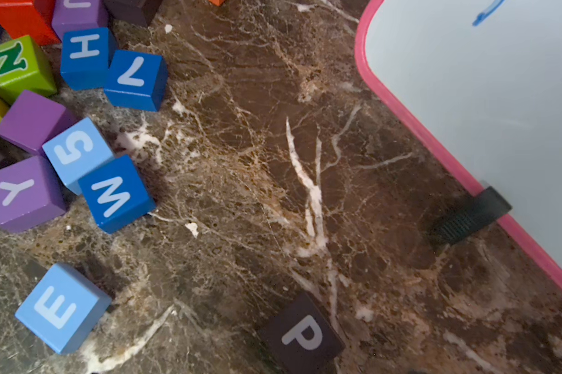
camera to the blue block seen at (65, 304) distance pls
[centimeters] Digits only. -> 15
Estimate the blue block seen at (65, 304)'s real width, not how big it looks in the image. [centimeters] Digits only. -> 3
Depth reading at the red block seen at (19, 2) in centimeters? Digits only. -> 18
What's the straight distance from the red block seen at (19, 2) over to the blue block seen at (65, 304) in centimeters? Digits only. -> 17
